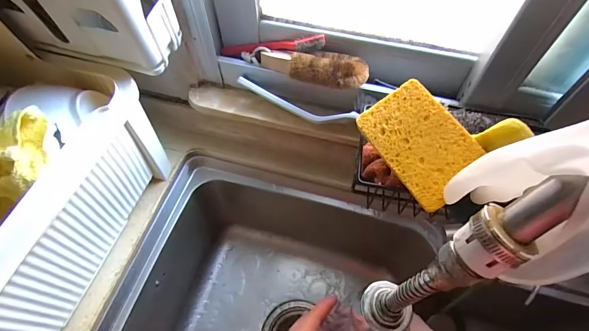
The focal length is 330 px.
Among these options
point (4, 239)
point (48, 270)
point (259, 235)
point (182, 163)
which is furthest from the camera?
point (259, 235)

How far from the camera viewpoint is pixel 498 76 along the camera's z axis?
0.401m

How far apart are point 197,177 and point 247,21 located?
0.269m

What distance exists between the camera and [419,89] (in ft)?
1.001

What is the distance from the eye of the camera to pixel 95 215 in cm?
40.1

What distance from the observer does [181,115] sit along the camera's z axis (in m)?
0.568

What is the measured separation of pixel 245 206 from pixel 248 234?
60 mm

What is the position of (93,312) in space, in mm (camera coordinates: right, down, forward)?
(-265, 193, 436)

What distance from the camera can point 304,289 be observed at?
2.240ft

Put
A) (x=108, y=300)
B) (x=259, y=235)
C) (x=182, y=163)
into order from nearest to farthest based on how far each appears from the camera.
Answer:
(x=108, y=300) → (x=182, y=163) → (x=259, y=235)

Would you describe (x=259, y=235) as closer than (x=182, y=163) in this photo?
No

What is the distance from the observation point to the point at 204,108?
51.1cm

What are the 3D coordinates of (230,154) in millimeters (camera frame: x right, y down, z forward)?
(-112, -19, 578)

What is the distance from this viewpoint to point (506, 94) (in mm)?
418

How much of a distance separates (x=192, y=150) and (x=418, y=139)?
15.69 inches

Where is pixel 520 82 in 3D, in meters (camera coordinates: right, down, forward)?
(0.273, -0.100, 0.399)

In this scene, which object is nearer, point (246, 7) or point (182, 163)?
point (246, 7)

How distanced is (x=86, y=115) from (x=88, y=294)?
0.773ft

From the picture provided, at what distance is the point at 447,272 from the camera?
0.185 meters

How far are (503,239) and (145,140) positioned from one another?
432 mm

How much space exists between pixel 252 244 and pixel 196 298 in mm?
151

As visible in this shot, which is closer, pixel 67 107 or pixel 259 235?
pixel 67 107

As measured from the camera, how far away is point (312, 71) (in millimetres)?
431
